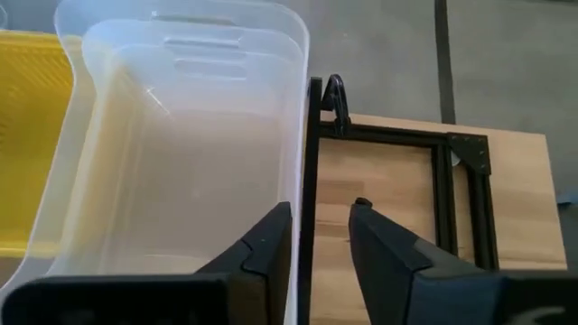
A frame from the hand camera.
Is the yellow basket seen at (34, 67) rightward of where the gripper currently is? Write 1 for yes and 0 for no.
0

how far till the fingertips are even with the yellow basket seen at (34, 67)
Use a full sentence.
Depth-wise, along the approach, the yellow basket seen at (34, 67) lies in front of the fingers by 14.6 centimetres.

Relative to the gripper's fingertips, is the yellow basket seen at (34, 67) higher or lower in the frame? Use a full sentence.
The yellow basket seen at (34, 67) is higher in the frame.

